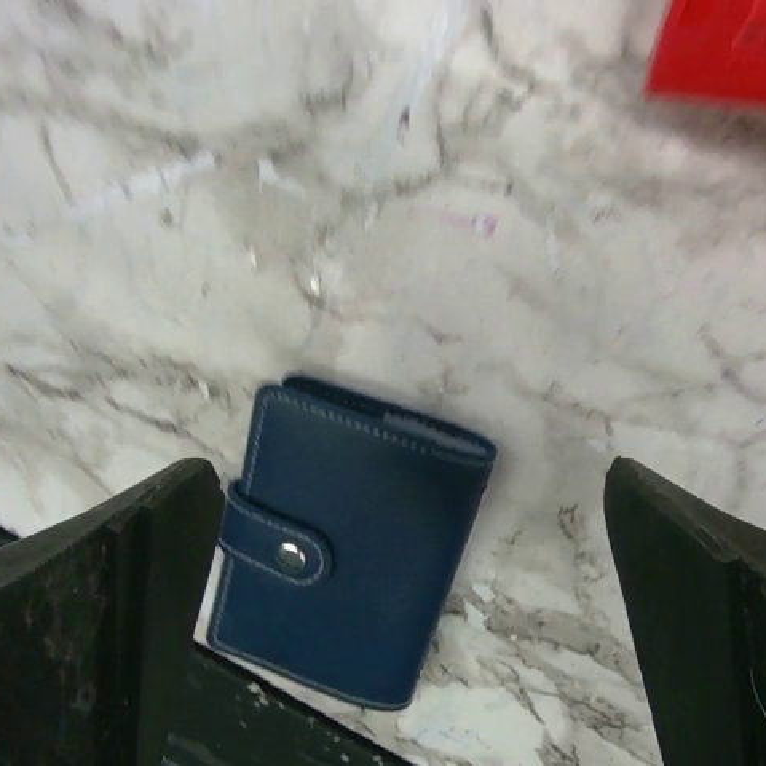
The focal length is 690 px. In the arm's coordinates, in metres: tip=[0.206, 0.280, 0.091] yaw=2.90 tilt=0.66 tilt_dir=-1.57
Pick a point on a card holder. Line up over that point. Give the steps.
Card holder: at (356, 490)
Spot straight below the gripper: (462, 391)
Offset right in the image ≈ -0.031 m
Offset up in the image ≈ -0.029 m
Image right, in the arm's axes = (cos(yaw), sin(yaw)) = (cos(2.90), sin(2.90)) = (-0.971, 0.239)
Image up, in the arm's axes = (-sin(yaw), cos(yaw)) = (-0.239, -0.971)
Move = offset right × image right + offset up × image up = -0.031 × (-0.971, 0.239) + (-0.029) × (-0.239, -0.971) = (0.037, 0.021) m
Target = tip + move = (0.206, 0.280) + (0.037, 0.021) = (0.243, 0.301) m
Length of the move = √(0.037² + 0.021²) = 0.043 m
Lined up before the move (within 0.02 m)? 0.043 ≥ 0.02, so no
